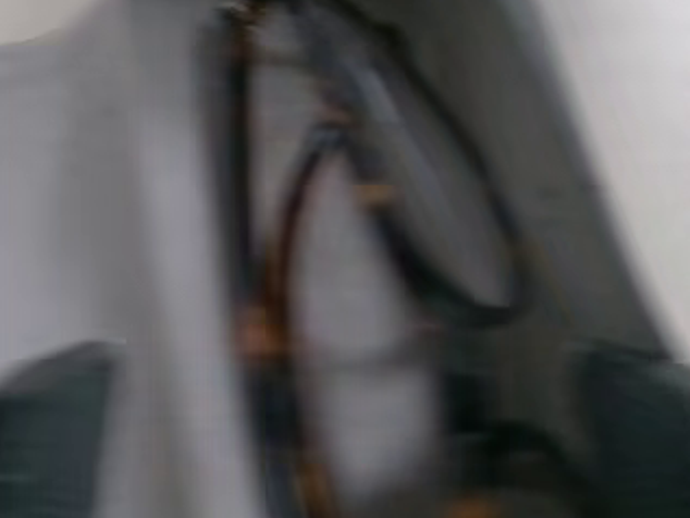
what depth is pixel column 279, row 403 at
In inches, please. Approx. 4.6 inches
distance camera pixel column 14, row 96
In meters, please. Approx. 0.137 meters
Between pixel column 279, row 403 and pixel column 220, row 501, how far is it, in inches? Approx. 0.6 inches
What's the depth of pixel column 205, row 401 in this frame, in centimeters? Approx. 11.6 centimeters
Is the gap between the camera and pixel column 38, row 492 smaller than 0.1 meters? Yes
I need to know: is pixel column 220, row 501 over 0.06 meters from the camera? Yes
